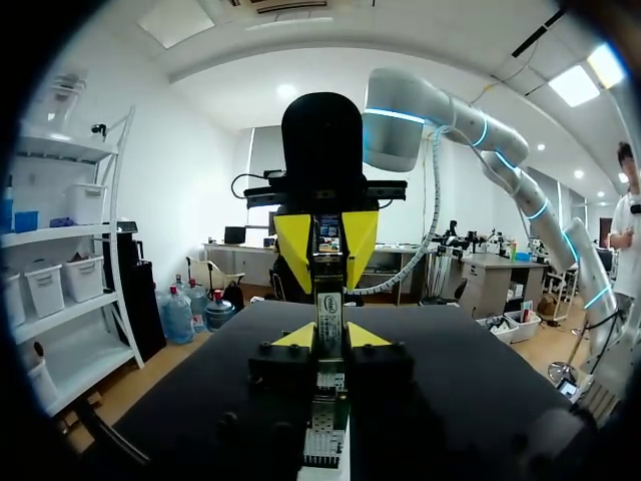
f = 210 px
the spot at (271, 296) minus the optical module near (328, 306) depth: 2.69 meters
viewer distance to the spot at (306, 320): 0.53 meters
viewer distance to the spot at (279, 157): 2.95 meters
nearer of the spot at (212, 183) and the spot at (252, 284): The spot at (212, 183)
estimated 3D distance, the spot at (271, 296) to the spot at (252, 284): 0.55 meters
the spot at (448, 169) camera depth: 2.68 meters
